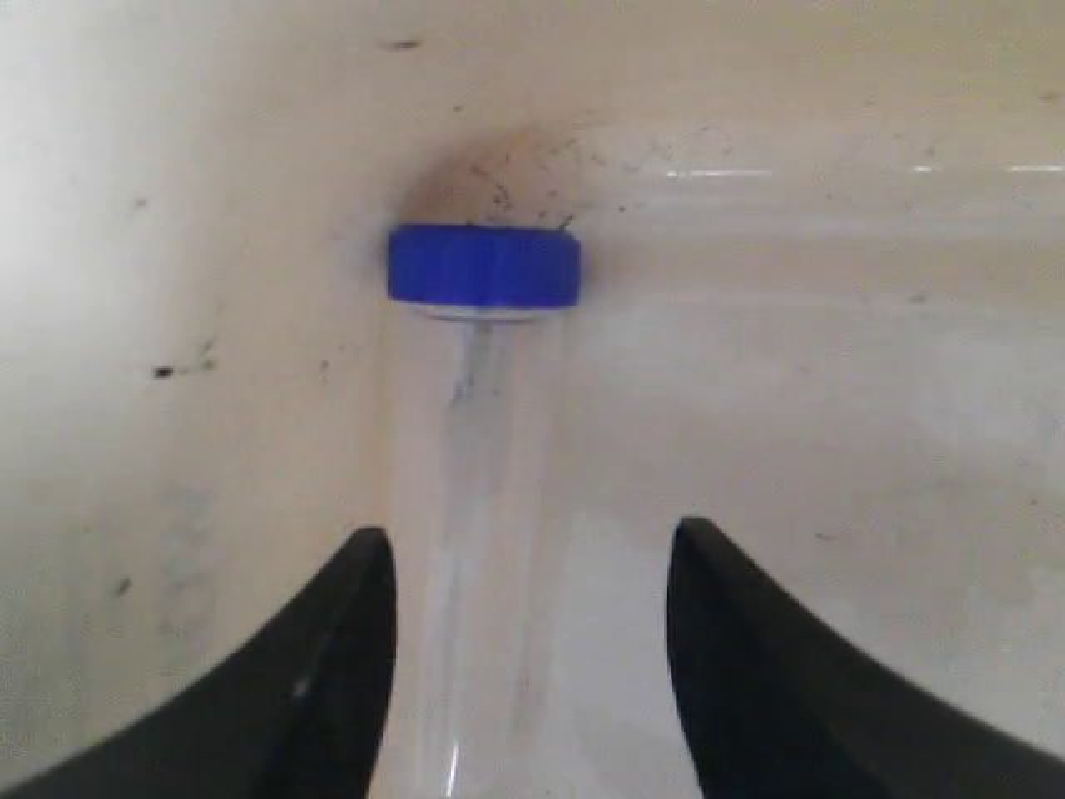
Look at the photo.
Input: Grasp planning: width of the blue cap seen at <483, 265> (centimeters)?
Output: 1.2 cm
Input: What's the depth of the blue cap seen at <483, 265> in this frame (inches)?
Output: 5.1 in
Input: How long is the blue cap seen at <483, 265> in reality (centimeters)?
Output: 3.3 cm
